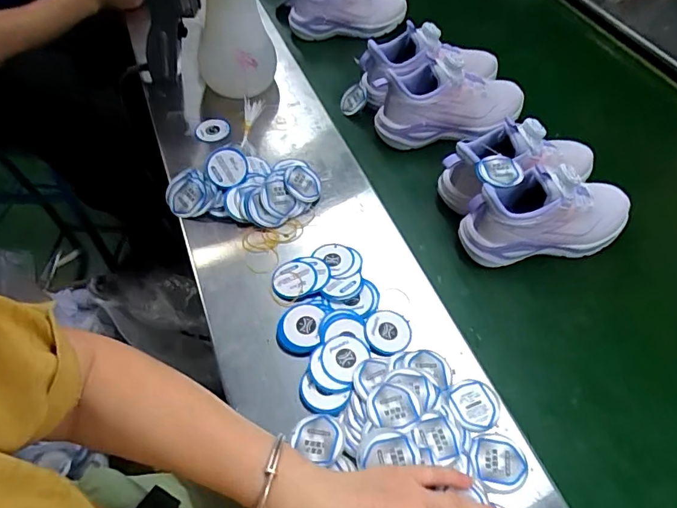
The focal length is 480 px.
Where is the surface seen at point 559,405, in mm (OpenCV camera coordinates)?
(218, 150, 475)

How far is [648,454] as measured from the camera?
0.437m

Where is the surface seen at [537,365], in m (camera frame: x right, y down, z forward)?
(0.206, 0.116, 0.499)

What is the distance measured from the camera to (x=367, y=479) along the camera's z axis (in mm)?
357

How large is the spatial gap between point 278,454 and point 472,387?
0.643ft

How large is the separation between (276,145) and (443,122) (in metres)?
0.226

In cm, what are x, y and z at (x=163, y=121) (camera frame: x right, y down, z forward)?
(-26.8, -20.4, 74.4)

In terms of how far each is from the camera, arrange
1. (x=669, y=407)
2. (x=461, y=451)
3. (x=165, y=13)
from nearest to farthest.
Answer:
(x=461, y=451), (x=669, y=407), (x=165, y=13)

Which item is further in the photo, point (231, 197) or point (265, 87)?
point (265, 87)

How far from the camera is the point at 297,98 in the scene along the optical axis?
0.664 m

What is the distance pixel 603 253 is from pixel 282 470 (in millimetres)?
437

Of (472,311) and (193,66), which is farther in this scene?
(193,66)

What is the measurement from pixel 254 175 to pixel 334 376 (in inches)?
10.16

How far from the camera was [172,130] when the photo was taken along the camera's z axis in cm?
75.0

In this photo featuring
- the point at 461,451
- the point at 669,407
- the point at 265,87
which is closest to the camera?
the point at 461,451

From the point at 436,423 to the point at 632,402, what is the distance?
202 millimetres

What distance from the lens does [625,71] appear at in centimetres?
76.6

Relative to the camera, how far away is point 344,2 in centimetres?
74.4

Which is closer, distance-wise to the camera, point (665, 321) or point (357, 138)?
point (665, 321)

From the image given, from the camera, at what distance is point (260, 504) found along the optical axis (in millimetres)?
343

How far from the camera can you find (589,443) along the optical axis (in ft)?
1.477

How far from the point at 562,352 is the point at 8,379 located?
48.0 cm

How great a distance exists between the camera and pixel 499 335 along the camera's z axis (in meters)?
0.522
